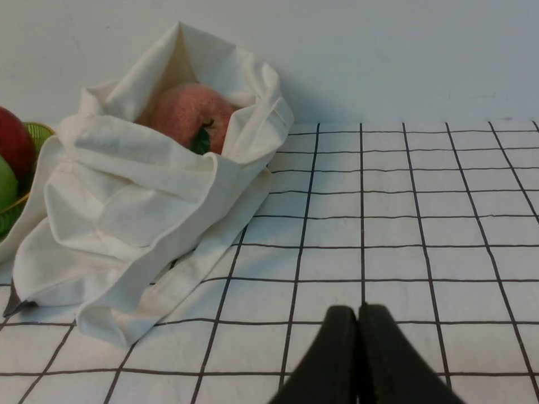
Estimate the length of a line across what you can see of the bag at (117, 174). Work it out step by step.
Physical size ≈ 15.2 cm
Opposite edges: (57, 133), (225, 250)
Size in pixels = √((225 − 57)² + (250 − 133)²) = 205 px
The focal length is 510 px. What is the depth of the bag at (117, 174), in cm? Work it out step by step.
Depth = focal length × physical size / size in pixels = 510 × 15.2 / 205 = 37.8 cm
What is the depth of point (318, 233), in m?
0.420
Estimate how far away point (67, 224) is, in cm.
39.1
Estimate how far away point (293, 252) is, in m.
0.400
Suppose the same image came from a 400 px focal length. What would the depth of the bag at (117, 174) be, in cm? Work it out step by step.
Depth = focal length × physical size / size in pixels = 400 × 15.2 / 205 = 29.7 cm
